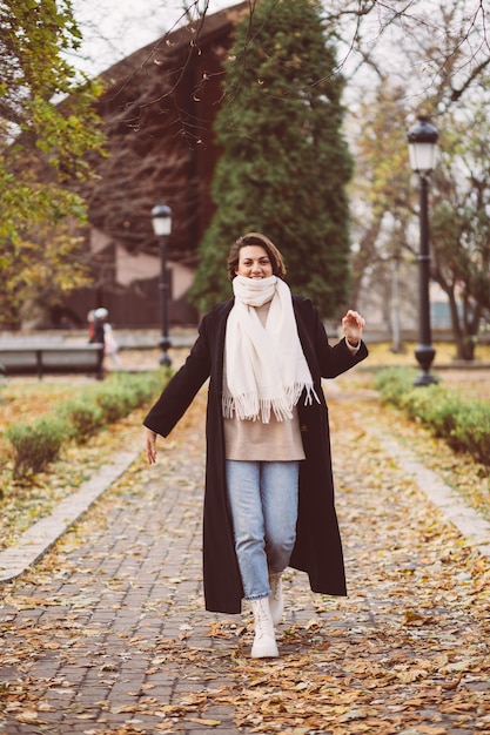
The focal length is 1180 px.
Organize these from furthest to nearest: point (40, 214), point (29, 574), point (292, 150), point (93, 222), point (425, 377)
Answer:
point (93, 222) > point (292, 150) > point (425, 377) > point (40, 214) > point (29, 574)

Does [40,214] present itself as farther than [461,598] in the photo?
Yes

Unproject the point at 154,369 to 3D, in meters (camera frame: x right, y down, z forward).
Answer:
(-2.26, 0.04, 29.34)

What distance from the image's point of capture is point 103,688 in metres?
5.05

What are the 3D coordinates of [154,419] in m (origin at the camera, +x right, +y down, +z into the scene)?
(-0.44, 0.26, 5.77)

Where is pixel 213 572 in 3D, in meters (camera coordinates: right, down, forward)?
(-0.15, 0.97, 5.57)

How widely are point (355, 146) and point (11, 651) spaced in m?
35.4

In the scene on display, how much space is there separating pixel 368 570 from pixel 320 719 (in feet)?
10.2

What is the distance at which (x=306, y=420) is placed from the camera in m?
5.55

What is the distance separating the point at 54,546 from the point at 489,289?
20.6m

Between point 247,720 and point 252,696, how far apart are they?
0.28m

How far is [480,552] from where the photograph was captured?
7.62 meters

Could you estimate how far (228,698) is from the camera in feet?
15.9

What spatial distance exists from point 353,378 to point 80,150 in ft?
64.1

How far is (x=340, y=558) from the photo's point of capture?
5.70 m

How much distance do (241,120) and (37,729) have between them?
1986 centimetres

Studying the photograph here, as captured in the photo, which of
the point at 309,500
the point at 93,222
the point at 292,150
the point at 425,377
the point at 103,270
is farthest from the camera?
the point at 103,270

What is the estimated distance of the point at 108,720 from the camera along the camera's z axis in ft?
15.1

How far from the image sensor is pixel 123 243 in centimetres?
3566

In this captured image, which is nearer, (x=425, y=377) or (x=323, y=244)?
(x=425, y=377)

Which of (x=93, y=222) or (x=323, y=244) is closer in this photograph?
(x=323, y=244)

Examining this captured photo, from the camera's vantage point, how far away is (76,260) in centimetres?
2972

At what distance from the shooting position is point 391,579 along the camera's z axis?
7.30 metres
